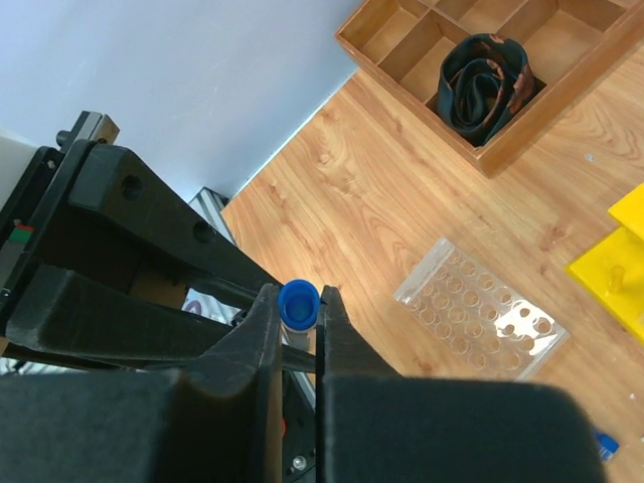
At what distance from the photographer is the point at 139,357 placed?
0.135 m

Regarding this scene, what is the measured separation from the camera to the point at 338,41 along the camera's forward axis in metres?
0.533

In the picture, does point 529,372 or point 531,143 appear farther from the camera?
point 531,143

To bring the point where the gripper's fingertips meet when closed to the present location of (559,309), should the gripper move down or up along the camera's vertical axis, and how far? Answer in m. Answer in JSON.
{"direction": "down", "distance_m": 0.040}

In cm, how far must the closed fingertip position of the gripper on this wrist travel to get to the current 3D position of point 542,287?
30.9

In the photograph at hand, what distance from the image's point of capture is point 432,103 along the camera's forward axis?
438 mm

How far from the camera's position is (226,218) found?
614 millimetres

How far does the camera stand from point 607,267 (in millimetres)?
348

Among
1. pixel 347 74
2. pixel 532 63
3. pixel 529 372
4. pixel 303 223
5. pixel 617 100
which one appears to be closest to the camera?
pixel 529 372

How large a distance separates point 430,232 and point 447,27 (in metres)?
0.226

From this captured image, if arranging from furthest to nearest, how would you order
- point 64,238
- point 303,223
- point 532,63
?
point 303,223 → point 532,63 → point 64,238

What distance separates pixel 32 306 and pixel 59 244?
0.78 inches

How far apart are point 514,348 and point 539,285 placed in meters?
0.061

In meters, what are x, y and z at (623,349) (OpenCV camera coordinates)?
(0.239, 0.086, 0.341)

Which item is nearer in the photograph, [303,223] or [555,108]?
[555,108]

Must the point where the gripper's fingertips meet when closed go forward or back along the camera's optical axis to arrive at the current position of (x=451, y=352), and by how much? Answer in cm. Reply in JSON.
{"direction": "forward", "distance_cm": 25.9}

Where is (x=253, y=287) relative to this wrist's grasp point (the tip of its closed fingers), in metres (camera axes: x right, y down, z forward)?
(-0.021, -0.001, 0.017)

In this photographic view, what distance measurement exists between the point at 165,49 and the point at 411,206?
322 mm

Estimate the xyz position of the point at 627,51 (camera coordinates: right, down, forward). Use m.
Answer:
(0.282, -0.175, 0.394)

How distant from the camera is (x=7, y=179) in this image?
121 mm

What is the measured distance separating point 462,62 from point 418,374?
12.00 inches

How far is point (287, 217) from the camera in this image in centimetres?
55.6

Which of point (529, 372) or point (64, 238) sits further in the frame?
point (529, 372)

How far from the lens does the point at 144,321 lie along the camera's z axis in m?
0.136

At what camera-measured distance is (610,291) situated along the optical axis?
0.343 meters

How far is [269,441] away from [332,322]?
0.044 metres

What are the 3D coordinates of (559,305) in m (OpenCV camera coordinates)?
(0.206, 0.055, 0.372)
